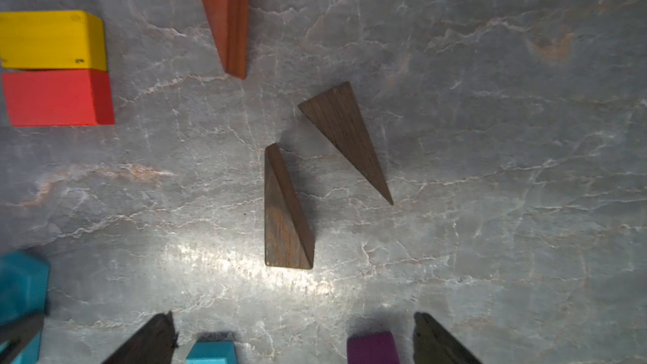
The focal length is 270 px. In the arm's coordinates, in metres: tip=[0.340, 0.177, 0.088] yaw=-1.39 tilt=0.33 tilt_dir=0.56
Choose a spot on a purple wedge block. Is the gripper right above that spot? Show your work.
Purple wedge block: at (371, 353)
Where the gripper would land: (300, 264)
Error right in the picture ≈ 0.042 m
Error up in the picture ≈ -0.059 m
Picture right, in the arm's axes = (cos(yaw), sin(yaw)) = (cos(-1.39), sin(-1.39)) = (0.180, -0.984)
Picture up, in the arm's axes = (-sin(yaw), cos(yaw)) = (0.984, 0.180)
Move = error right · picture right + error up · picture up = 0.042 · (0.180, -0.984) + (-0.059) · (0.984, 0.180) = (-0.050, -0.052) m
New position = tip + move = (0.340, 0.177) + (-0.050, -0.052) = (0.290, 0.125) m
Distance to move = √((-0.050)² + (-0.052)²) = 0.072 m
Lined up (within 0.02 m)? 0.072 ≥ 0.02, so no
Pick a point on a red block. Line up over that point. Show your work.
Red block: at (50, 98)
Where the gripper would land: (300, 264)
Error right in the picture ≈ -0.152 m
Error up in the picture ≈ 0.082 m
Picture right, in the arm's axes = (cos(yaw), sin(yaw)) = (cos(-1.39), sin(-1.39)) = (0.180, -0.984)
Picture up, in the arm's axes = (-sin(yaw), cos(yaw)) = (0.984, 0.180)
Move = error right · picture right + error up · picture up = -0.152 · (0.180, -0.984) + 0.082 · (0.984, 0.180) = (0.053, 0.164) m
New position = tip + move = (0.340, 0.177) + (0.053, 0.164) = (0.393, 0.341) m
Distance to move = √(0.053² + 0.164²) = 0.172 m
Lined up already (within 0.02 m)? 0.172 ≥ 0.02, so no
